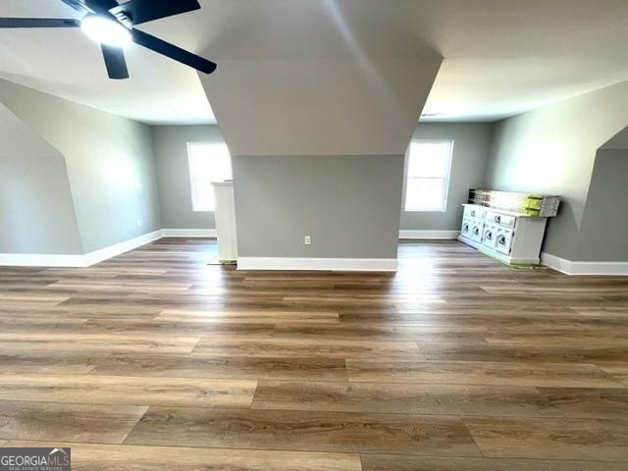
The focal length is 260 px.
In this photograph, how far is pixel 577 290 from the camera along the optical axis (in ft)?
10.2

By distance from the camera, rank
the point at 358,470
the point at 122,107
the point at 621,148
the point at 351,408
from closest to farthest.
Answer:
the point at 358,470
the point at 351,408
the point at 621,148
the point at 122,107

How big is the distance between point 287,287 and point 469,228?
402 cm

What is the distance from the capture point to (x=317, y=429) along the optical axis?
140cm

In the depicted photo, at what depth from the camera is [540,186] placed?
409 cm

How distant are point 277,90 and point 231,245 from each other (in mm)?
2360

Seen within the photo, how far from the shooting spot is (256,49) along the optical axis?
2.17 meters

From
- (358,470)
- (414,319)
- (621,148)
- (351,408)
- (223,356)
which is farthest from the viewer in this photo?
(621,148)

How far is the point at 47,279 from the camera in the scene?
340cm

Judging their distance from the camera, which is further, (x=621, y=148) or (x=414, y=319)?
(x=621, y=148)

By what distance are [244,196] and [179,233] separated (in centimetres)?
301

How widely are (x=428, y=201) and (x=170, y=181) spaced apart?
557 cm

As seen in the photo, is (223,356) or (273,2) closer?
(273,2)

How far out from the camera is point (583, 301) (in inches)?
112

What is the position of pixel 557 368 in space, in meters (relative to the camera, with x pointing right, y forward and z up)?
(1.73, 1.85, -0.95)

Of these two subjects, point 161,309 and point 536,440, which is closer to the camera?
point 536,440

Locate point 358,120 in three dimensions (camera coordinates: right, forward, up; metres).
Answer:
(0.52, 3.01, 1.33)

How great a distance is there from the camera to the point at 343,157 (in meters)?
3.51

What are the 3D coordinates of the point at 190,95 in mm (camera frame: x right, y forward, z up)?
(-1593, 3371, 1809)

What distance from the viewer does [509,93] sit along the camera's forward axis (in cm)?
335

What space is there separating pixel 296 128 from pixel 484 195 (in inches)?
154

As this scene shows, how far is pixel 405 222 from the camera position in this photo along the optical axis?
18.7 ft

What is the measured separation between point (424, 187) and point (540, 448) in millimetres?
4920
